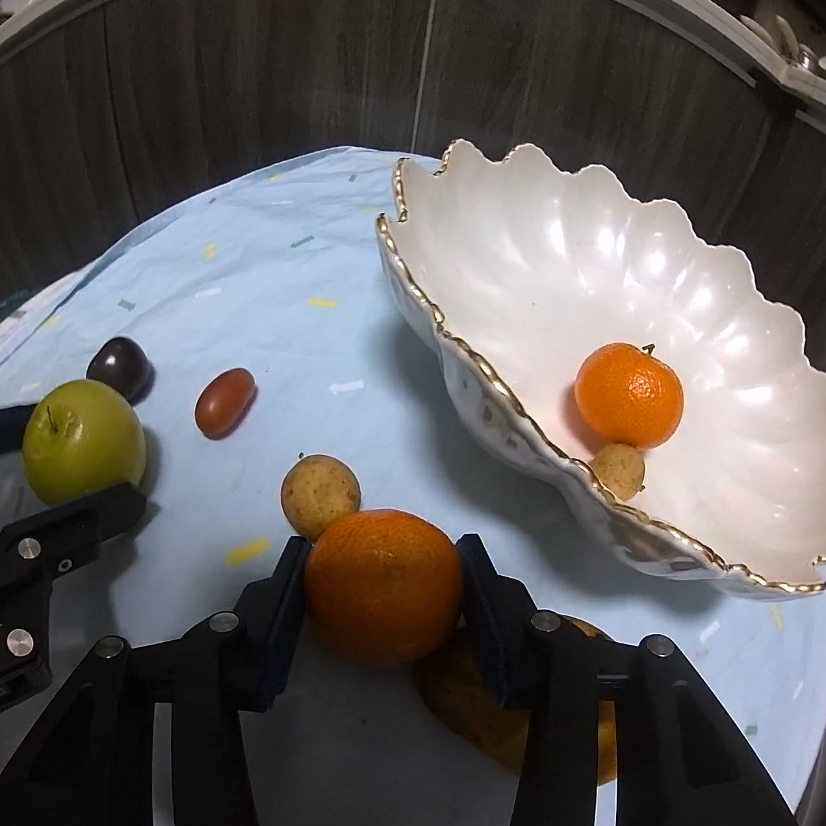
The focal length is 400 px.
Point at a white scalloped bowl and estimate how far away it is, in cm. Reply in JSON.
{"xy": [519, 264], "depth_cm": 21.8}
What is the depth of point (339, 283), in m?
0.203
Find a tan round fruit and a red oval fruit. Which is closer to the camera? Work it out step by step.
Tan round fruit: pixel (320, 490), depth ≈ 12.0 cm
Red oval fruit: pixel (227, 396), depth ≈ 14.5 cm
Depths: 12.0 < 14.5
Answer: tan round fruit
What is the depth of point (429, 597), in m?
0.092
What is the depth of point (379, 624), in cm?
8.9
